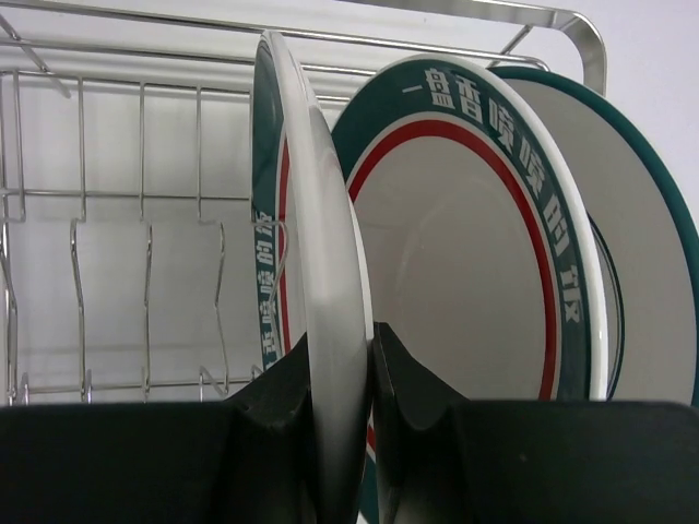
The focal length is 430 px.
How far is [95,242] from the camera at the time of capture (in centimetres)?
25.7

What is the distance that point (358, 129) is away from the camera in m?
0.189

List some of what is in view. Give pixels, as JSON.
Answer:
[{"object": "red ring", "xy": [470, 251]}]

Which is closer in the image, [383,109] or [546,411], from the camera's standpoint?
[546,411]

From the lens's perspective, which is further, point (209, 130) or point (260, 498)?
point (209, 130)

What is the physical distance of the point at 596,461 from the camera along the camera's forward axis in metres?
0.031

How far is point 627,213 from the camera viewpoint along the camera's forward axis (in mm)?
121

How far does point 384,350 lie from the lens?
110 millimetres

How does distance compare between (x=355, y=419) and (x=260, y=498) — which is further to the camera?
(x=355, y=419)

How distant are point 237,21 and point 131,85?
7.7 cm

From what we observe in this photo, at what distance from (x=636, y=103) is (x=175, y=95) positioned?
33.9cm

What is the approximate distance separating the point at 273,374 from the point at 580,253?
76 millimetres

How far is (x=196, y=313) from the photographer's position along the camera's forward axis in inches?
10.69

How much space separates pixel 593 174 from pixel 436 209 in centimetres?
5.8

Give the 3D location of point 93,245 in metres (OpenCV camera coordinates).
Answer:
(-0.160, -0.013, 0.257)

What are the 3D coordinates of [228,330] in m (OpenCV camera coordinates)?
(-0.083, 0.041, 0.277)

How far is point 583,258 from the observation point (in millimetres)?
99

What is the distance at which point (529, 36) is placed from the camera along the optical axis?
1.020 ft
